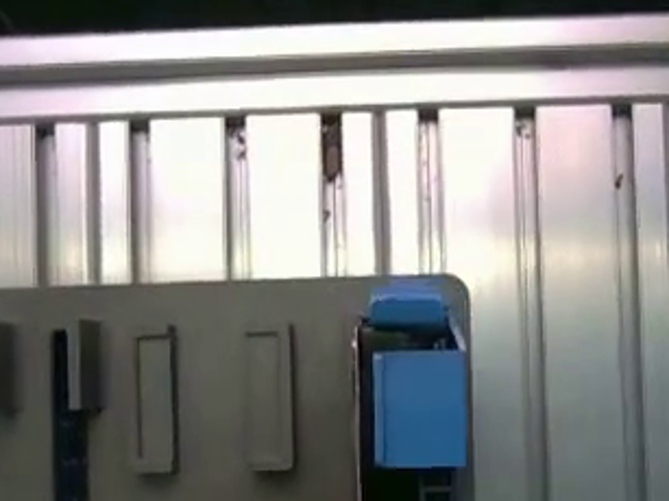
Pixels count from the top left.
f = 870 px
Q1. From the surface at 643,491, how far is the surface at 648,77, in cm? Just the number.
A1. 17.0

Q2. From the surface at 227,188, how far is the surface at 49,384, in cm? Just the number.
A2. 10.7

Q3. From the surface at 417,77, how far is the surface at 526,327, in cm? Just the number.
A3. 11.3

